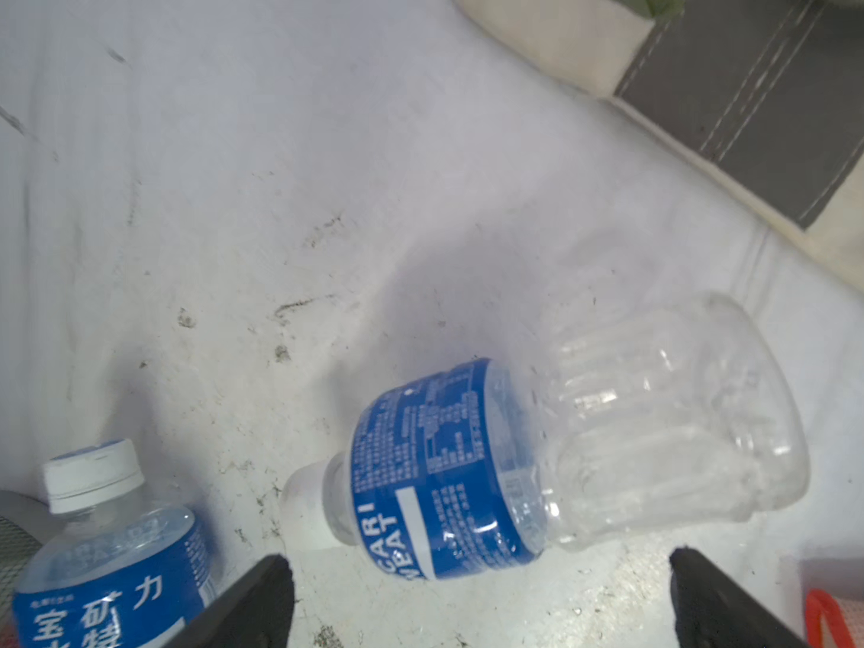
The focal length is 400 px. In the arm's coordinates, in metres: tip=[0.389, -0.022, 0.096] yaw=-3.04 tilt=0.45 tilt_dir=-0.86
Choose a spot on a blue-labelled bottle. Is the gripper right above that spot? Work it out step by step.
Blue-labelled bottle: at (113, 585)
Going straight down, the gripper lands at: (487, 533)
Error right in the image ≈ -0.158 m
Error up in the image ≈ -0.047 m
Image right, in the arm's axes = (cos(yaw), sin(yaw)) = (cos(-3.04), sin(-3.04)) = (-0.995, -0.101)
Image up, in the arm's axes = (-sin(yaw), cos(yaw)) = (0.101, -0.995)
Move = error right × image right + error up × image up = -0.158 × (-0.995, -0.101) + (-0.047) × (0.101, -0.995) = (0.152, 0.063) m
New position = tip + move = (0.389, -0.022) + (0.152, 0.063) = (0.541, 0.041) m
Length of the move = √(0.152² + 0.063²) = 0.165 m
Lined up (within 0.02 m)? 0.165 ≥ 0.02, so no
